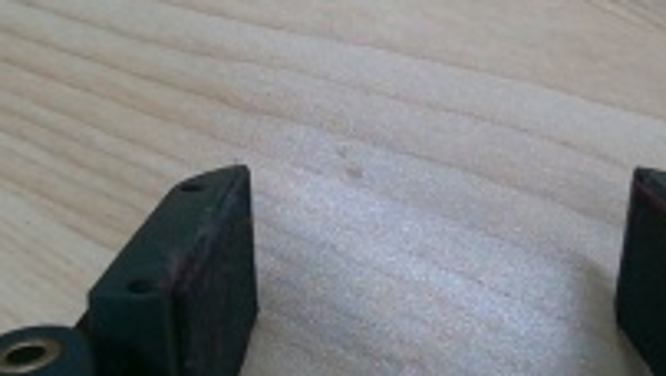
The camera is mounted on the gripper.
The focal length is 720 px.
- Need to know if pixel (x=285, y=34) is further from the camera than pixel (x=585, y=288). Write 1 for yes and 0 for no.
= 1
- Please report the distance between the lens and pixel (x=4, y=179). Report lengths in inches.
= 5.0
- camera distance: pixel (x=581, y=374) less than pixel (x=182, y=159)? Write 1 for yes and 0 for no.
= 1
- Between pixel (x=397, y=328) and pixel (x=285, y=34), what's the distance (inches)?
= 2.4
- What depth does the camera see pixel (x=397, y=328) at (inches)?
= 4.3
